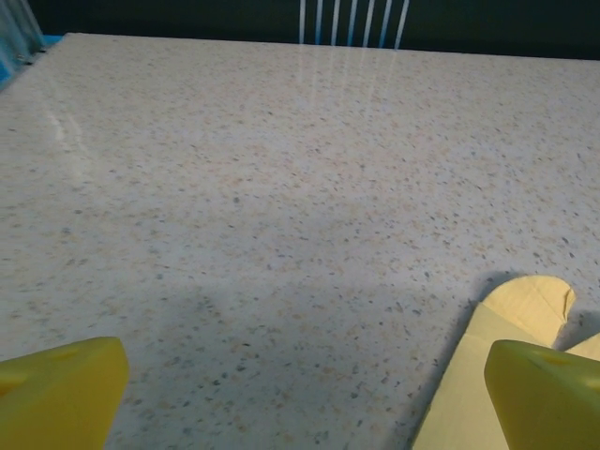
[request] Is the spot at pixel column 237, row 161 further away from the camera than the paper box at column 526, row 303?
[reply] yes
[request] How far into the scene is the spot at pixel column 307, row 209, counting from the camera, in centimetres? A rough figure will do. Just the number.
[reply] 24
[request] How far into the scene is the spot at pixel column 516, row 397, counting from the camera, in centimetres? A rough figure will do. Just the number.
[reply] 8
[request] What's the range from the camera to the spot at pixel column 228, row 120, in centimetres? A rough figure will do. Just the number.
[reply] 30
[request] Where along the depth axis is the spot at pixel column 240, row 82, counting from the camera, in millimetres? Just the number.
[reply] 344
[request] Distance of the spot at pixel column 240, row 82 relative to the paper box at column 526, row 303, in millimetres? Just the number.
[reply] 293
